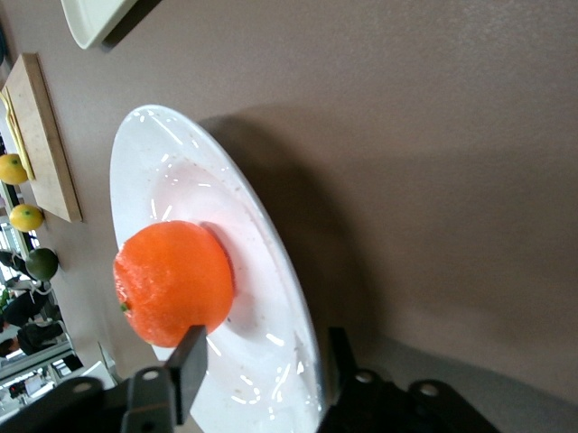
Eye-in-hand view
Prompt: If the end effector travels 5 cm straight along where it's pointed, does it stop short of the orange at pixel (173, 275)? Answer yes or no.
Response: no

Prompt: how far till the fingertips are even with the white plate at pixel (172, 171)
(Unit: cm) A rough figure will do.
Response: 7

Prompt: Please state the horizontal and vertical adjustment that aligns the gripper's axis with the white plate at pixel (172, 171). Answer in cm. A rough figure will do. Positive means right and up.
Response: -6, 8

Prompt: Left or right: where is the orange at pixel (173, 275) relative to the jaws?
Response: left

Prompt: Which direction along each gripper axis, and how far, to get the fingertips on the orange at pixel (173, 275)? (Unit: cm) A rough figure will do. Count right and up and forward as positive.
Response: -5, 3, 2

